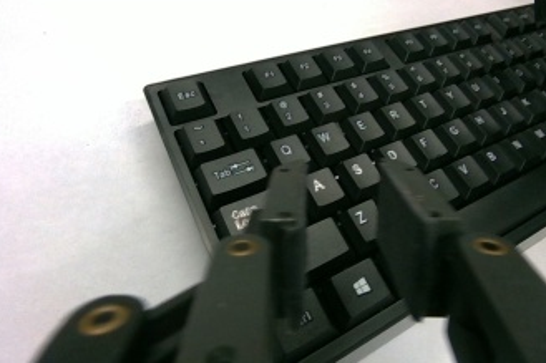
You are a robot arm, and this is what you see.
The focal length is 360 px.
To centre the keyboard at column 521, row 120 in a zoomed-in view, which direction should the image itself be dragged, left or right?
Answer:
Left.
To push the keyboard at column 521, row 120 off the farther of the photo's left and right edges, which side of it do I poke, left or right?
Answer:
Right.
